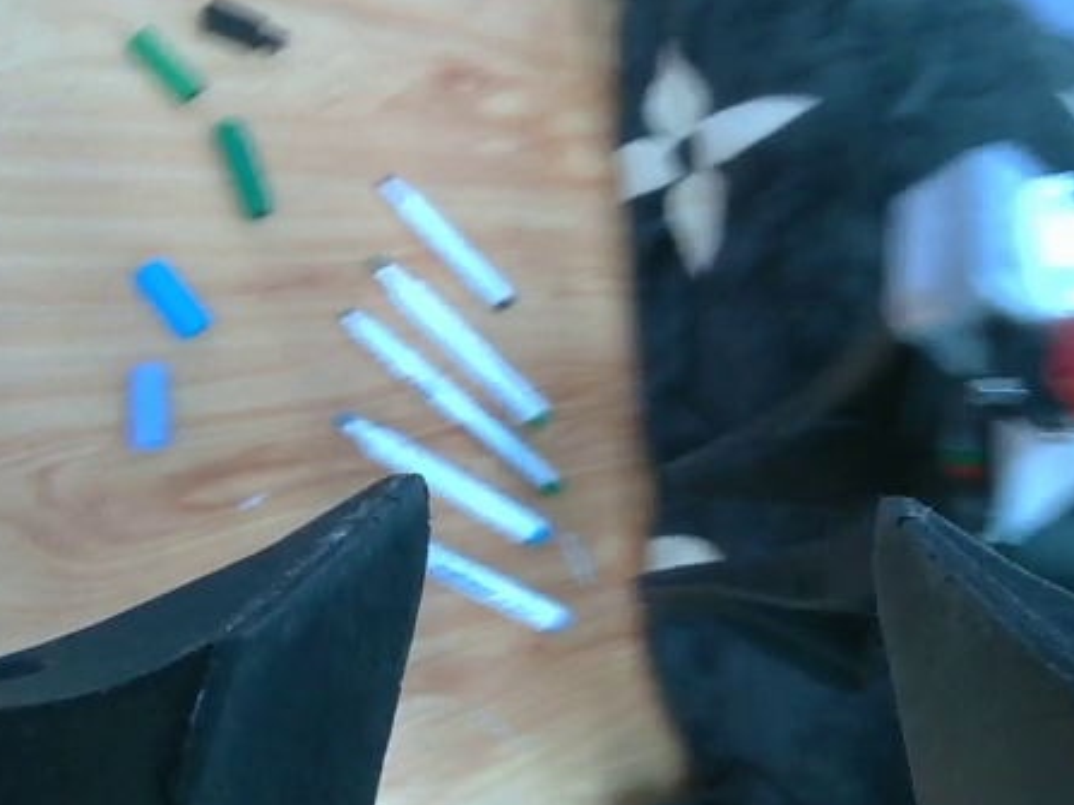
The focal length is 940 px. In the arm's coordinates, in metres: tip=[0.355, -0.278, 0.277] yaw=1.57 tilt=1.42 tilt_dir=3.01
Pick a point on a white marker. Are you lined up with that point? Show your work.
White marker: at (400, 191)
Where the gripper would land if it went straight down: (162, 706)
Offset right in the picture ~ 0.041 m
Offset up in the picture ~ 0.243 m
Picture right, in the arm's axes = (cos(yaw), sin(yaw)) = (cos(1.57), sin(1.57)) = (0.001, 1.000)
Picture up, in the arm's axes = (-sin(yaw), cos(yaw)) = (-1.000, 0.001)
Move = offset right * picture right + offset up * picture up = 0.041 * (0.001, 1.000) + 0.243 * (-1.000, 0.001) = (-0.243, 0.041) m
Target = tip + move = (0.355, -0.278) + (-0.243, 0.041) = (0.112, -0.237) m
Length of the move = sqrt((-0.243)**2 + 0.041**2) = 0.246 m
Lined up (within 0.02 m)? 0.246 >= 0.02, so no
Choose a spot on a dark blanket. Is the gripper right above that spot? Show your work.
Dark blanket: at (815, 58)
Where the gripper would land if it went straight down: (162, 706)
Offset right in the picture ~ 0.194 m
Offset up in the picture ~ 0.334 m
Picture right, in the arm's axes = (cos(yaw), sin(yaw)) = (cos(1.57), sin(1.57)) = (0.001, 1.000)
Picture up, in the arm's axes = (-sin(yaw), cos(yaw)) = (-1.000, 0.001)
Move = offset right * picture right + offset up * picture up = 0.194 * (0.001, 1.000) + 0.334 * (-1.000, 0.001) = (-0.334, 0.194) m
Target = tip + move = (0.355, -0.278) + (-0.334, 0.194) = (0.021, -0.084) m
Length of the move = sqrt((-0.334)**2 + 0.194**2) = 0.386 m
Lined up (within 0.02 m)? 0.386 >= 0.02, so no
